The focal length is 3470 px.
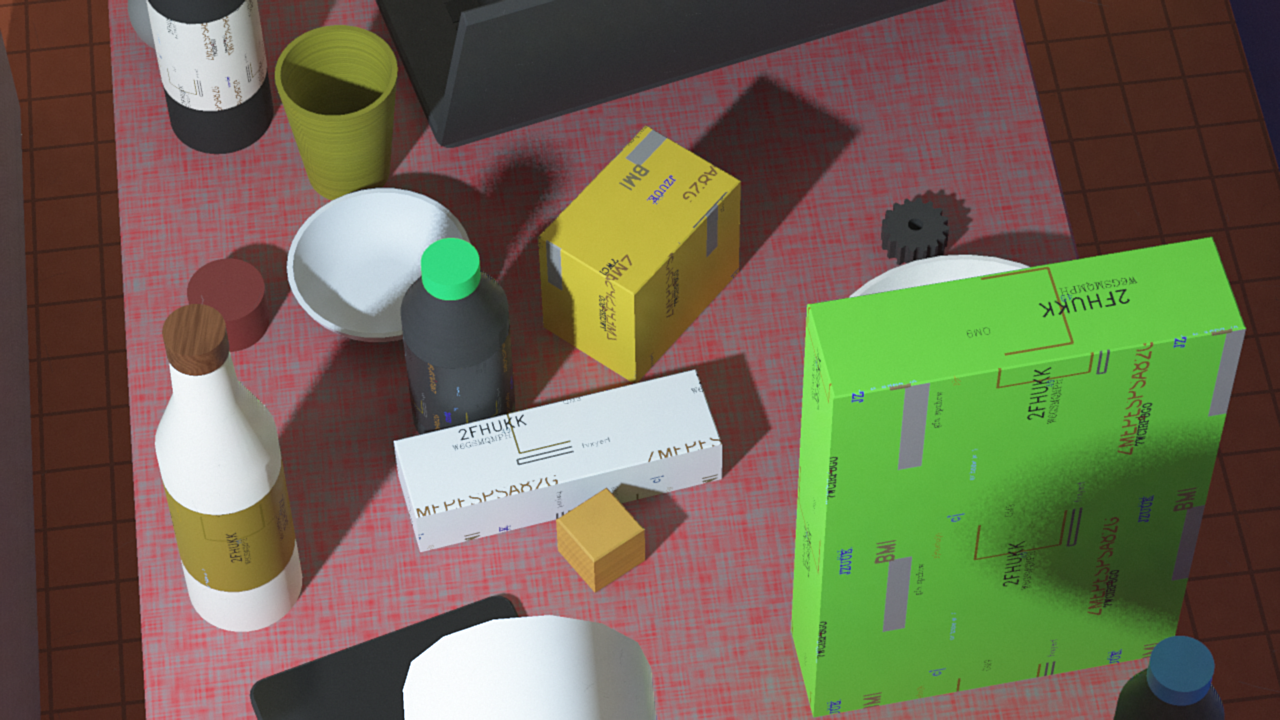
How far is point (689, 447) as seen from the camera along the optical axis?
5.989ft

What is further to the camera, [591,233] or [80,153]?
[80,153]

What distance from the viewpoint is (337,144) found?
6.263ft

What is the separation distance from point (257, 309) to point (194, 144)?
0.462ft

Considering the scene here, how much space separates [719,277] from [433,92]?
21.2 centimetres

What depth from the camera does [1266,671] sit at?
2566 millimetres

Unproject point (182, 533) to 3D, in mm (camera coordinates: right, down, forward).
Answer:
(-230, 87, 1743)

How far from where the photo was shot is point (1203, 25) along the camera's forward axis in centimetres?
291.9

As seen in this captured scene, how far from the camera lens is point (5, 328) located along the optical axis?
2.606 m

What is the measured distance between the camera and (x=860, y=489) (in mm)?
1599

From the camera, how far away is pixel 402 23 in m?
2.024

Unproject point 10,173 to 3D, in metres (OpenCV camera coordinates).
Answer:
(-0.501, -0.148, 2.755)

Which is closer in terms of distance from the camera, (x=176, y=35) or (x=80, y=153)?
(x=176, y=35)

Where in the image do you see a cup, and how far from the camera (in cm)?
(340, 106), 196.7 cm

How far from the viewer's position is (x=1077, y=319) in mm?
1554

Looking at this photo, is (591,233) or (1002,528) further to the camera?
(591,233)

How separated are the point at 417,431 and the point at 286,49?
22.7 cm

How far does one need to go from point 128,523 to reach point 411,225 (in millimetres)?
786

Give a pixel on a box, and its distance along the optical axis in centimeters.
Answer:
(640, 254), 183.6 centimeters
